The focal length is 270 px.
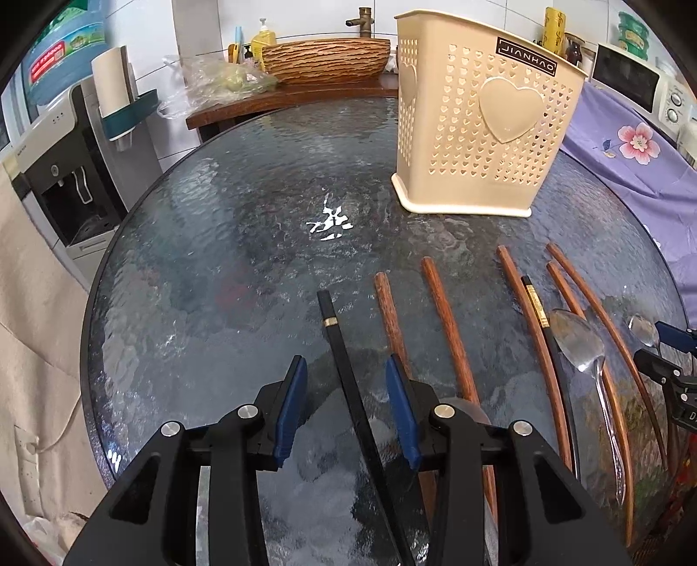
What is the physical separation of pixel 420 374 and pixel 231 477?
0.335ft

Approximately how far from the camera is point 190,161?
0.294m

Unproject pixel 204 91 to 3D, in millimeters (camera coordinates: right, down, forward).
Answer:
(-385, -538, 481)

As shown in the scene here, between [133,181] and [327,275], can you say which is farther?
[133,181]

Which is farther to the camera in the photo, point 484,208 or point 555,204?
point 555,204

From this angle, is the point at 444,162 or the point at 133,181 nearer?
the point at 444,162

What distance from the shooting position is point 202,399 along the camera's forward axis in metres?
0.119

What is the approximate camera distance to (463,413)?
0.073 meters

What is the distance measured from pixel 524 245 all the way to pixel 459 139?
101mm

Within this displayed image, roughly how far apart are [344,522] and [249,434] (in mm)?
67

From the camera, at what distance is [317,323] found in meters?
0.146

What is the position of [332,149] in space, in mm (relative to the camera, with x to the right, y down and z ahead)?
(-18, -167, 280)

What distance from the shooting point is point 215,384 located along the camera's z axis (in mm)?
124

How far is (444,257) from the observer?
17.4 centimetres

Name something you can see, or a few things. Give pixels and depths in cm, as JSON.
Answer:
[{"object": "black chopstick", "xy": [349, 375], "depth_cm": 12.8}, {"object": "tabletop", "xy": [218, 261], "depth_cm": 17.6}]

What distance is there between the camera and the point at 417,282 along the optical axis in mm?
162

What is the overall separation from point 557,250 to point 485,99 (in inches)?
5.32

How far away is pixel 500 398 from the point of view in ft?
0.380
